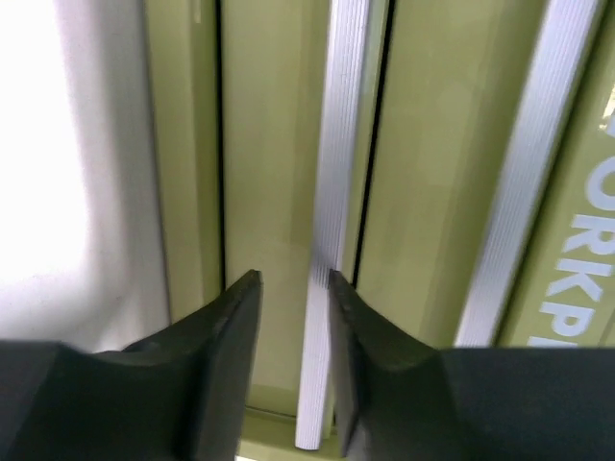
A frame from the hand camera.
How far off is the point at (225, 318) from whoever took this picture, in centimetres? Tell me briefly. Looking through the camera, the point at (225, 318) is about 9.3 centimetres away.
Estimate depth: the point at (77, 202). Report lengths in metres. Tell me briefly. Measured from the camera, the point at (77, 202) is 0.109 metres away.
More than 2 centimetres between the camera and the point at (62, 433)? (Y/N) Y
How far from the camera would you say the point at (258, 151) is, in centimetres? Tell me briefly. From the lens, the point at (258, 151) is about 14.8 centimetres away.
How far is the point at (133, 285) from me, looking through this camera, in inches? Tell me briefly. The z-distance from the camera to the point at (133, 285) is 5.6 inches.
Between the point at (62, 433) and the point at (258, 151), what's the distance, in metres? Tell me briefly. The point at (62, 433) and the point at (258, 151) are 0.125 metres apart.
